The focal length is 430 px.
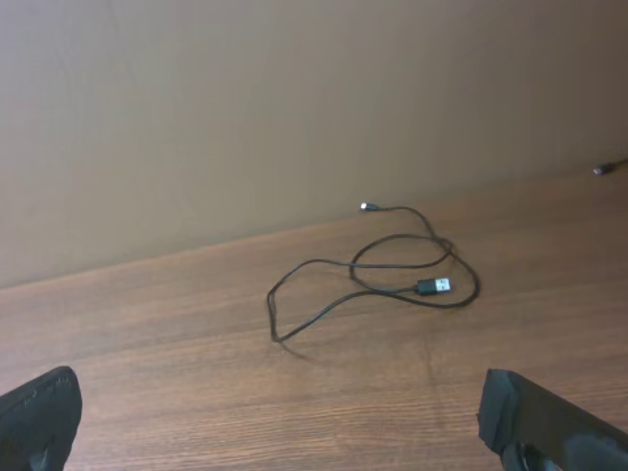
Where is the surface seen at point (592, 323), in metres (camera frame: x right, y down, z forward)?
(0.220, 0.070, 0.348)

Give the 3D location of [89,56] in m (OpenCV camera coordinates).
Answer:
(-0.298, -0.238, 0.543)

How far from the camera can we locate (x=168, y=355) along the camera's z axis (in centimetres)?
42.5

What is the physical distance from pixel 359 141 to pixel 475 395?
0.386 m

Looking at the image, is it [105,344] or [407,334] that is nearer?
[407,334]

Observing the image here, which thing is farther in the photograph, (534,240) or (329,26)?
(329,26)

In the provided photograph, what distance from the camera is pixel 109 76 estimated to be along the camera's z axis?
55.4 cm

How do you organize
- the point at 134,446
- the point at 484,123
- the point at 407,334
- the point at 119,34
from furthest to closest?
the point at 484,123
the point at 119,34
the point at 407,334
the point at 134,446

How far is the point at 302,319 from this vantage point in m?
0.431

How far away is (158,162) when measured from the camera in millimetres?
608

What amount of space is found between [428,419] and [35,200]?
636 mm

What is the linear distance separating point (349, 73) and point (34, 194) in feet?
1.657

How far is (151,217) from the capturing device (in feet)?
2.124

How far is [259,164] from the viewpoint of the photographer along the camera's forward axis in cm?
61.2

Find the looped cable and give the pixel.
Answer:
(377, 280)

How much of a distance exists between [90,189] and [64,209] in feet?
0.197

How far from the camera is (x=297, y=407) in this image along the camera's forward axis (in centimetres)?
33.1

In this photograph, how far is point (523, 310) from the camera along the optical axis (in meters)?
0.377
